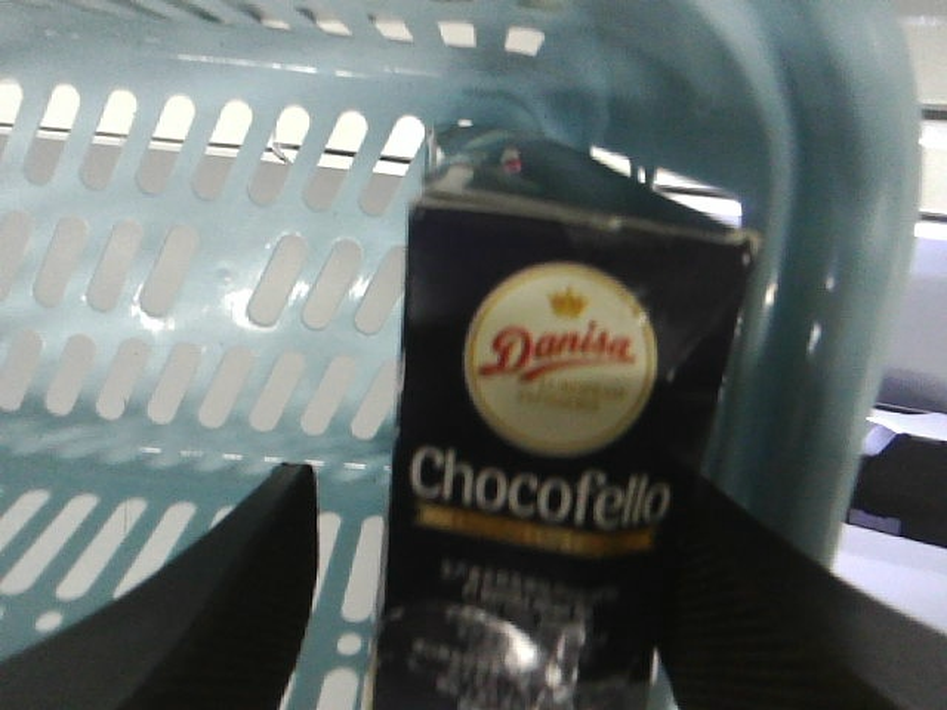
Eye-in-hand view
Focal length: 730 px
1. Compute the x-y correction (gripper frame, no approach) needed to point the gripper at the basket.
Move the gripper 7.9 centimeters left and 3.9 centimeters up.
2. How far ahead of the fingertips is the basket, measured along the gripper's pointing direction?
13.1 centimeters in the pointing direction.
